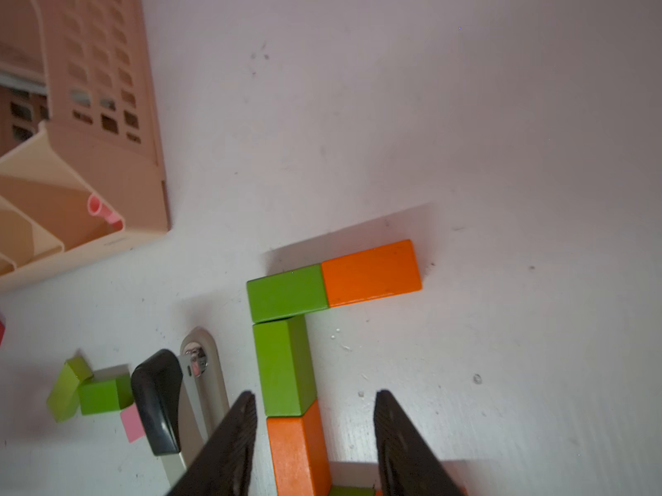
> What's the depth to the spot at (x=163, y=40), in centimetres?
Approximately 27.8 cm
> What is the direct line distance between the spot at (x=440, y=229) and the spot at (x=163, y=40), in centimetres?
Approximately 32.1 cm
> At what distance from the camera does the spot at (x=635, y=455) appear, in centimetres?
Approximately 16.1 cm
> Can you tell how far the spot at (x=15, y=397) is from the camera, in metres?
Approximately 0.331 m
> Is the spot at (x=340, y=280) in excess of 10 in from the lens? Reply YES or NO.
NO
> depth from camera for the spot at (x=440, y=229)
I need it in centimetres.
Approximately 19.4 cm
